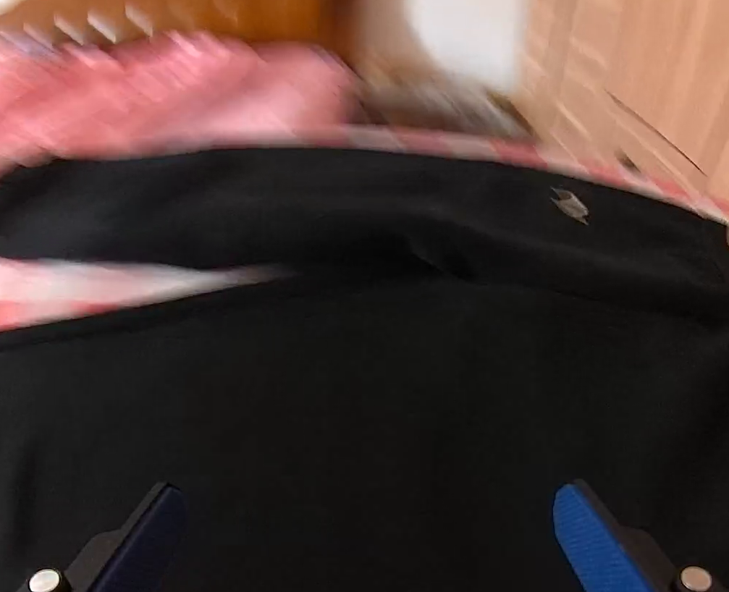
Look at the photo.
What's the distance to the black fabric pants at pixel 374,407 from the camera position? Use cm. A rough figure will do. -> 22 cm
What's the distance to the spot at pixel 255,277 from the camera position? Use cm. A rough figure will do. -> 29 cm
What's the distance to the spot at pixel 95,319 from the camera position? Use cm. A rough figure will do. -> 26 cm
What's the distance to the spot at pixel 383,281 from the camera position? Use cm. A rough figure will do. -> 28 cm
What's the distance to the spot at pixel 470,329 from the camera position? Use cm. A rough figure will do. -> 25 cm
What's the distance to the spot at pixel 416,472 from the camera position? Use cm. A rough figure will do. -> 19 cm
Is the separation between the spot at pixel 201,354 and the camera under 10 cm? -> no
Estimate the true distance between the black fabric pants at pixel 374,407 and the spot at pixel 255,277. Use cm. A rough figure will do. -> 13 cm
